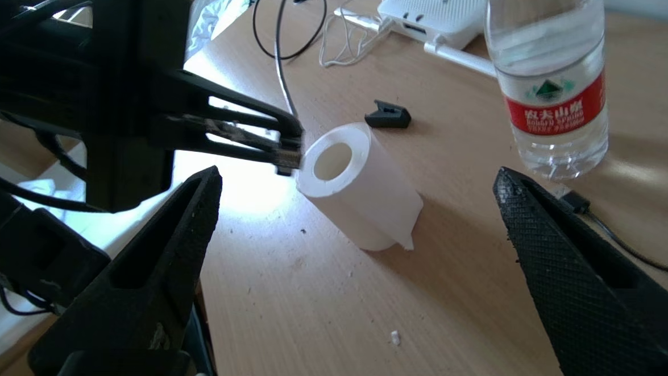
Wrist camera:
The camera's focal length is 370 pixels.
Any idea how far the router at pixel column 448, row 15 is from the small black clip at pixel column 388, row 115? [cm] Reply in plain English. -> Straight line: 15.0 cm.
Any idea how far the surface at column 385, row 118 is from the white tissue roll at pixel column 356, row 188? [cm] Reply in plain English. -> Straight line: 15.6 cm.
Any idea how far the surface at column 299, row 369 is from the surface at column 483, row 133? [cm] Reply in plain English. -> Straight line: 27.2 cm.
